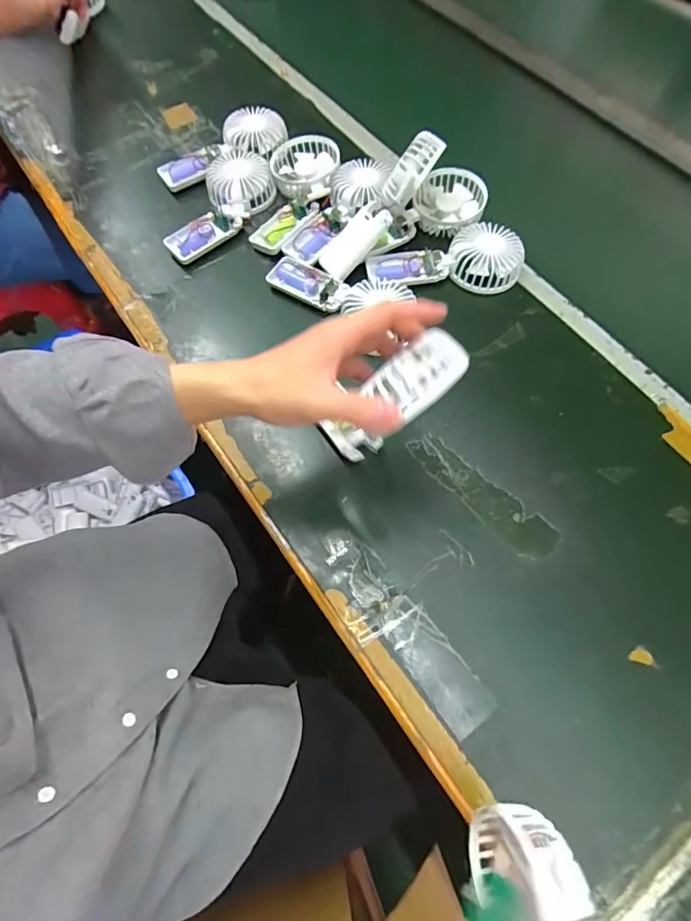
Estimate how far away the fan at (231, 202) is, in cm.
58.7
